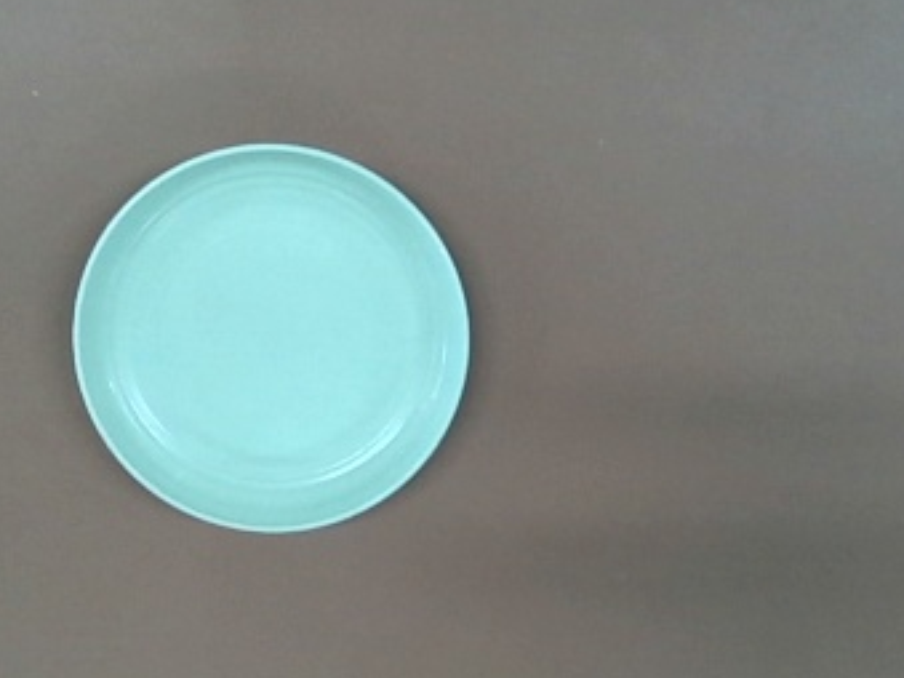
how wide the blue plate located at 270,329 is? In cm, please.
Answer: approx. 19.7 cm
